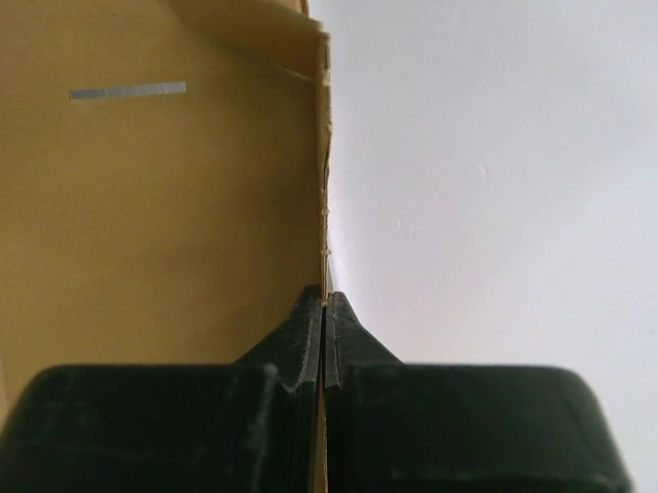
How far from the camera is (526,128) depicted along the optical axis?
1.441 ft

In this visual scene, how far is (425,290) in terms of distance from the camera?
0.580 metres

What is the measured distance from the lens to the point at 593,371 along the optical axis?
1.683 ft

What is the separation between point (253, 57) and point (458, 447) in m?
0.173

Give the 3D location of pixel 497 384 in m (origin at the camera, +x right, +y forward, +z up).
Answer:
(0.014, 0.034, -0.012)

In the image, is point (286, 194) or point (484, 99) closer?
point (286, 194)

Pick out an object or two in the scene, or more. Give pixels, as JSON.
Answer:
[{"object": "cardboard panel", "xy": [155, 205]}]

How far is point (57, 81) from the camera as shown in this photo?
6.68 inches

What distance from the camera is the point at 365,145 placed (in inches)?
20.94

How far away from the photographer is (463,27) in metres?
0.428

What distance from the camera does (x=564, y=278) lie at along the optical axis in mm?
484

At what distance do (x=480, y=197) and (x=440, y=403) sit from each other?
0.497 meters

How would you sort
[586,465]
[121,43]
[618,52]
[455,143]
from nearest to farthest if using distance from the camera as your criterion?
1. [586,465]
2. [121,43]
3. [618,52]
4. [455,143]

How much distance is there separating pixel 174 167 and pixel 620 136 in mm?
435

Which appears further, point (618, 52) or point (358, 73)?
point (358, 73)

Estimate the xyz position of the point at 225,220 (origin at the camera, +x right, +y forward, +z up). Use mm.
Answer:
(-47, 179, 11)

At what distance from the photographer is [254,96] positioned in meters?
0.173

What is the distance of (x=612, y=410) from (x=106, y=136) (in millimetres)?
640
